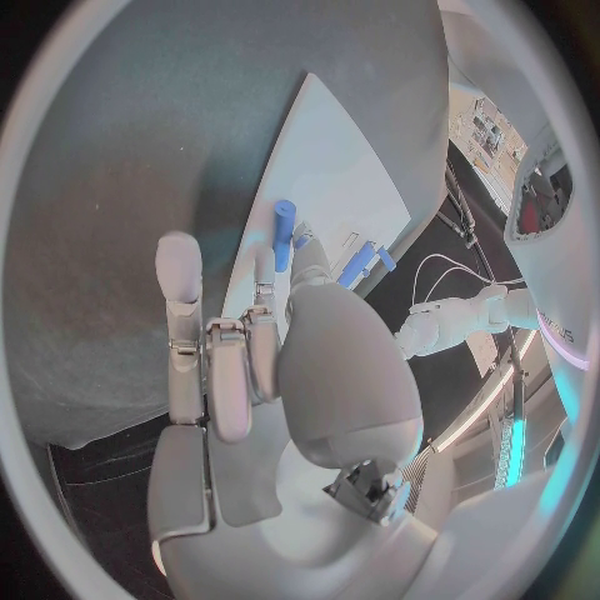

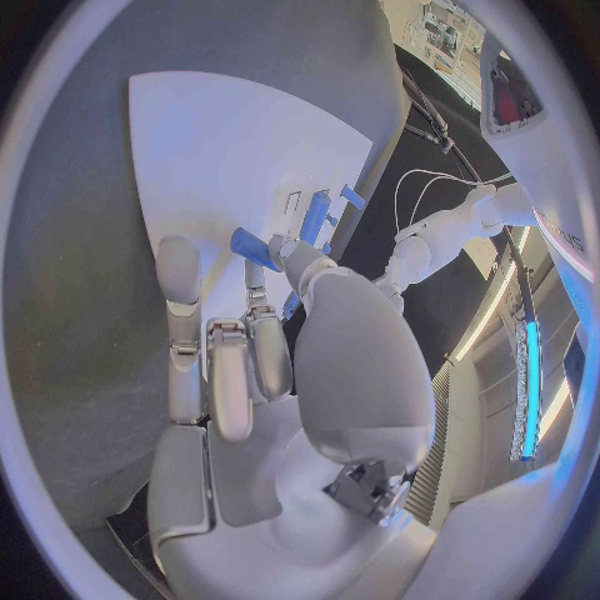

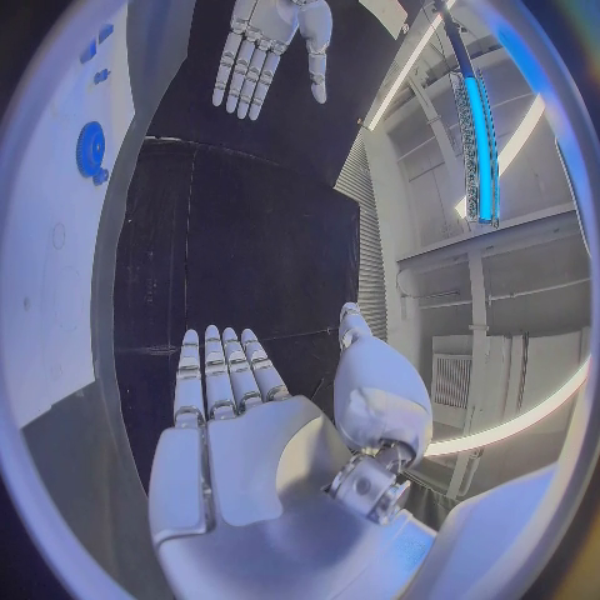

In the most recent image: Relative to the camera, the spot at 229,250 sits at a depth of 795 millimeters.
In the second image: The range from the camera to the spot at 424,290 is 884 millimeters.
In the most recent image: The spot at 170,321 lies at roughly 674 millimeters from the camera.
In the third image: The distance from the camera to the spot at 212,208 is 745 millimeters.
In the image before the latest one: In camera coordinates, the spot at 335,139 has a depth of 164 millimeters.
